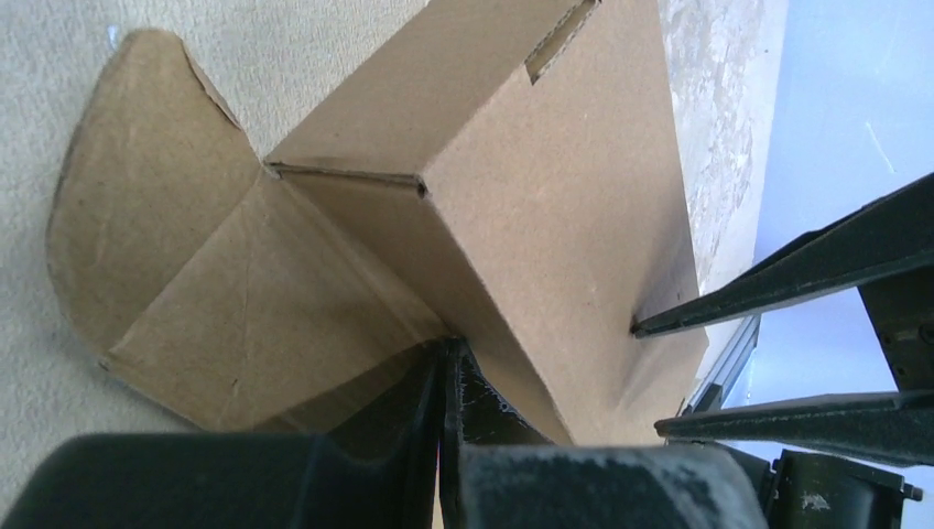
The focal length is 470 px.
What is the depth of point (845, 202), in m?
0.519
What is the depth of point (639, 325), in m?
0.145
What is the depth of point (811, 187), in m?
0.535
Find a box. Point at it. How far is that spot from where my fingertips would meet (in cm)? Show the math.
Where the fingertips would meet: pixel (448, 346), depth ≈ 14.8 cm
Box: pixel (465, 209), depth ≈ 7.8 cm
Ahead = object depth - fingertip depth = 7.8 - 14.8 = -7.0 cm
Right of the fingertips ≈ 0.7 cm
Down from the fingertips ≈ -3.4 cm
Distance = √(ahead² + right² + down²) = √((-7.0)² + 0.7² + (-3.4)²) = 7.8 cm
